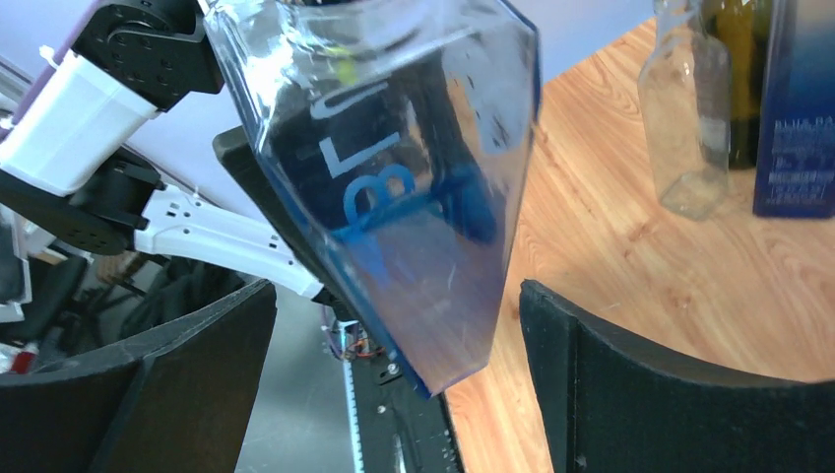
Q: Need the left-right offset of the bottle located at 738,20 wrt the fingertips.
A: Best guess: 26.4 centimeters right.
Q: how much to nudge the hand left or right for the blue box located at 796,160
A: 32.1 centimeters right to line up with the blue box.
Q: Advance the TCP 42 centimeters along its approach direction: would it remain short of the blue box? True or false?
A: False.
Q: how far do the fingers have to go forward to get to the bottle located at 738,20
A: 26.6 centimeters or so.
